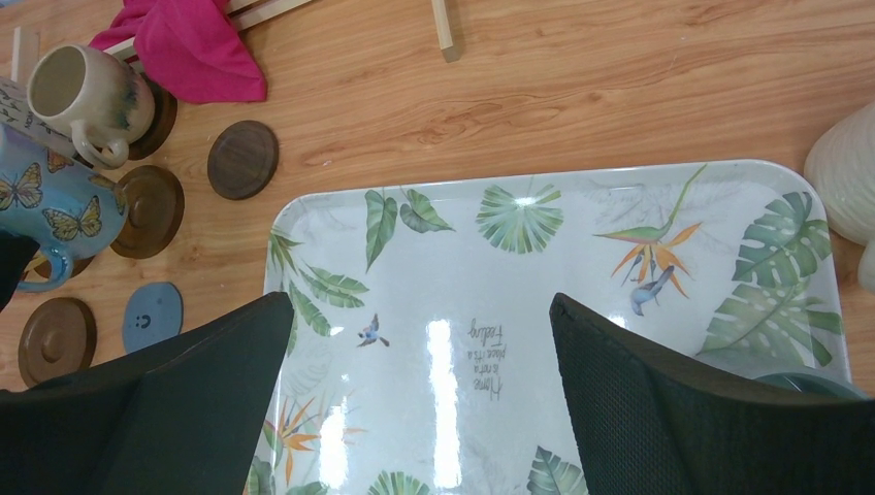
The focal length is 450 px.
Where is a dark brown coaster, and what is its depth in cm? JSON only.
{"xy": [150, 185], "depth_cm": 50.7}
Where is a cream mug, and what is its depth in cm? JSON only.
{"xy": [89, 95], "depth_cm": 44.0}
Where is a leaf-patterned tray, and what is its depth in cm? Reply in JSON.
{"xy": [420, 270], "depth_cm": 39.0}
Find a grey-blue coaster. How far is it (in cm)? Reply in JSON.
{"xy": [153, 311], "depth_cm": 48.1}
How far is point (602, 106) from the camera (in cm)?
37.4
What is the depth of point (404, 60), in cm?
44.3
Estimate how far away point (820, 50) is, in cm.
33.1
